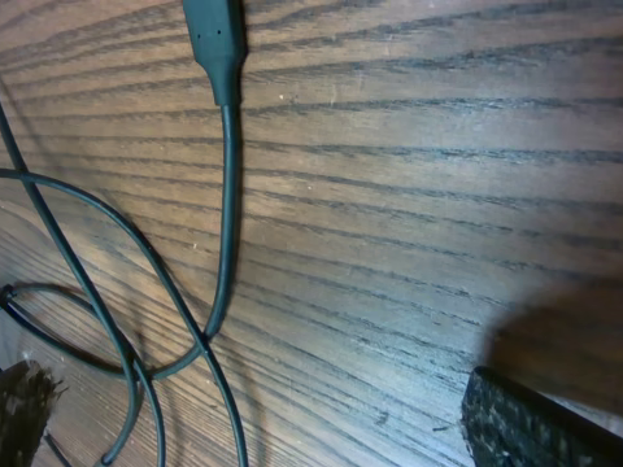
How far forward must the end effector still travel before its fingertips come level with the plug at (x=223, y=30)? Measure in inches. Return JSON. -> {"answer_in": 1.8}
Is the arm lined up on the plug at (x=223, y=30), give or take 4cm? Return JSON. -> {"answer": false}
